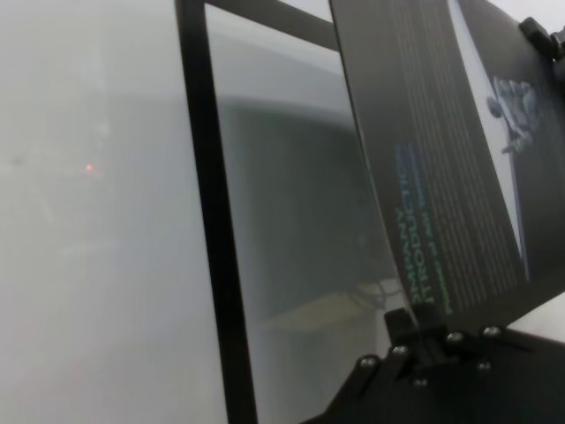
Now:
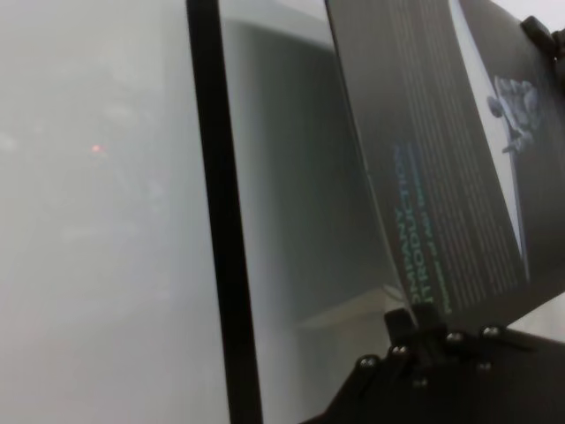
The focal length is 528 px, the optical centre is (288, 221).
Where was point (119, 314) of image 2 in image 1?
[136, 331]
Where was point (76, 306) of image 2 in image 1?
[98, 324]
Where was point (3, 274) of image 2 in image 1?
[34, 299]
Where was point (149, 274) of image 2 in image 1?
[162, 293]
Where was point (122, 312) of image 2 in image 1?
[139, 328]
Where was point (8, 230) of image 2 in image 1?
[37, 259]
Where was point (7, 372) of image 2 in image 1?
[40, 387]
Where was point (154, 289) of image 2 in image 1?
[167, 306]
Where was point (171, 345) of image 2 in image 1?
[183, 357]
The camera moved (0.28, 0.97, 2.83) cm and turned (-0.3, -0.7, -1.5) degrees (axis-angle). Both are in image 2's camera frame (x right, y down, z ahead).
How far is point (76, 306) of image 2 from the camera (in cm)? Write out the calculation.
Match in image 1: (98, 324)
Lens distortion: small
Without the rotation = (98, 324) rotated by (0.3, 0.7, 1.5) degrees = (103, 316)
Shift in x = 103 - 76 = 27 px
Pixels from centre = 103 - 288 = -185 px
Depth = (focal length * move right - pixels from centre * move ahead) / shift = (528 * 0.28 - (-185) * 2.83) / 27 = (147.84 - (-523.55)) / 27 = 671.39 / 27 = 24.9 cm
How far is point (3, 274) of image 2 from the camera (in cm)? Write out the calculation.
Match in image 1: (34, 299)
Lens distortion: small
Without the rotation = (34, 299) rotated by (0.3, 0.7, 1.5) degrees = (40, 289)
Shift in x = 40 - 3 = 37 px
Pixels from centre = 40 - 288 = -248 px
Depth = (focal length * move right - pixels from centre * move ahead) / shift = (528 * 0.28 - (-248) * 2.83) / 37 = (147.84 - (-701.84)) / 37 = 849.68 / 37 = 23.0 cm
